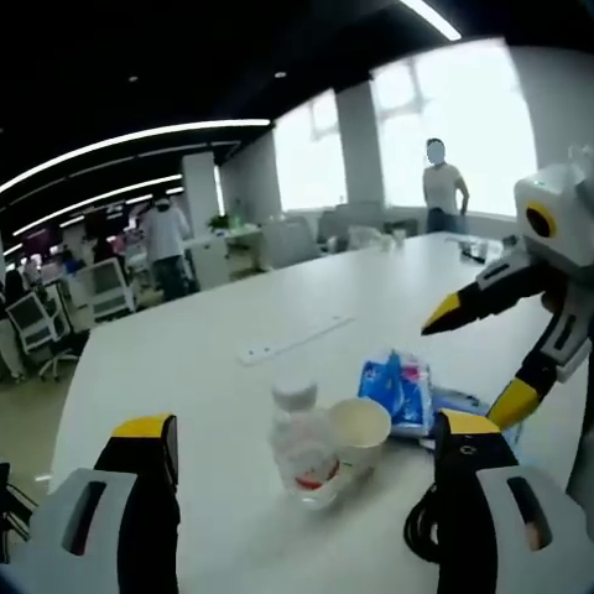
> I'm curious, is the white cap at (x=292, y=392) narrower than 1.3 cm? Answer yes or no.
No.
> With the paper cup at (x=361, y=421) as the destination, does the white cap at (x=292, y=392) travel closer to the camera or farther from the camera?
farther
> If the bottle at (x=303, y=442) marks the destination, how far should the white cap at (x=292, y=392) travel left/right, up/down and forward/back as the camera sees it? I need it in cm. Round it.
right: 1, down: 4, forward: 1
